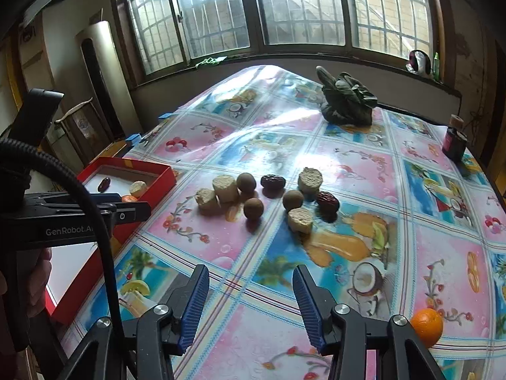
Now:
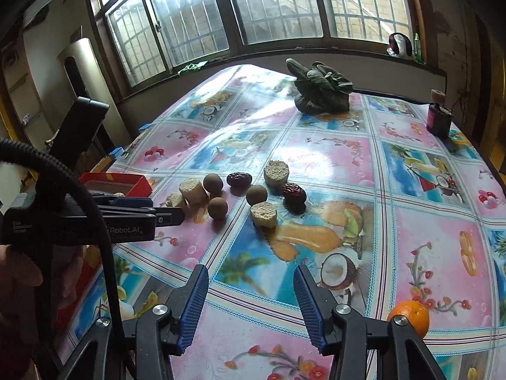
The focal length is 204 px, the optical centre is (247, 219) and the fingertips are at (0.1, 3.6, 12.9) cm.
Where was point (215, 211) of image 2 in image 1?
[251, 212]
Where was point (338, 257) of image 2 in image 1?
[367, 266]
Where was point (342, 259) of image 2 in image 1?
[371, 268]
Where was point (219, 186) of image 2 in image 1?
[252, 186]
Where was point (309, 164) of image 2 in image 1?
[339, 175]
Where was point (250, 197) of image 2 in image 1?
[287, 201]
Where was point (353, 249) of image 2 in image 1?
[380, 259]
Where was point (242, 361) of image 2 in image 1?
[280, 362]
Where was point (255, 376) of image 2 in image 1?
[292, 376]
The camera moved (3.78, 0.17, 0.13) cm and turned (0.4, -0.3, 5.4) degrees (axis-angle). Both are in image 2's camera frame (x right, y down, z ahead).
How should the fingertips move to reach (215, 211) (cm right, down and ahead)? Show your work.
Same point in image 1: (251, 212)
Lens distortion: small
With the camera's turn undone = (251, 212) rotated by (-0.4, 0.3, -5.4) degrees = (251, 213)
Shift in x = 251 - 215 = 36 px
Pixels from centre = 251 - 247 = 4 px
Depth = (focal length * move right - pixels from centre * move ahead) / shift = (204 * 3.78 - 4 * 0.13) / 36 = (771.12 - 0.52) / 36 = 770.6 / 36 = 21.4 cm
Right of the camera = (x - centre x) * depth / focal length = (215 - 247) * 21.4 / 204 = -3.4 cm
Down from the camera = (y - centre y) * depth / focal length = (211 - 219) * 21.4 / 204 = -0.8 cm
From the fingertips = (right, down, depth) - fingertips = (-3.4, -0.8, 21.4) - (0.1, 3.6, 12.9) = (-3.5, -4.4, 8.5) cm
Between the fingers? no
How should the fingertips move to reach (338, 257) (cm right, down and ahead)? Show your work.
Same point in image 1: (367, 266)
Lens distortion: too large to triangulate
Estimated depth: about 15.7 cm
Right of the camera: about 7.6 cm
Down from the camera: about 3.2 cm
From the fingertips = (right, down, depth) - fingertips = (7.6, 3.2, 15.7) - (0.1, 3.6, 12.9) = (7.5, -0.4, 2.8) cm
Between the fingers? no
